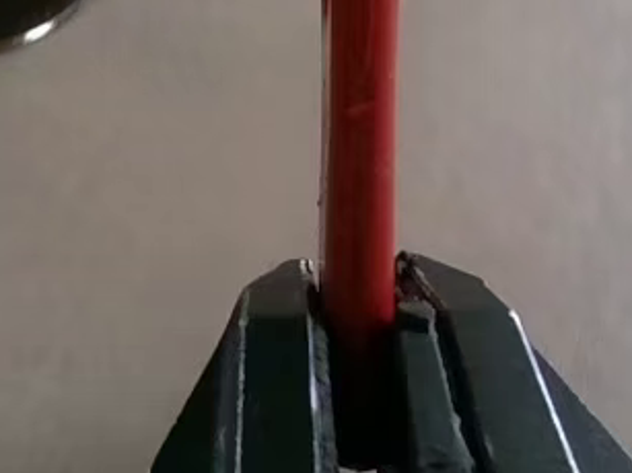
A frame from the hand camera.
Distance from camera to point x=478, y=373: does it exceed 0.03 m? yes
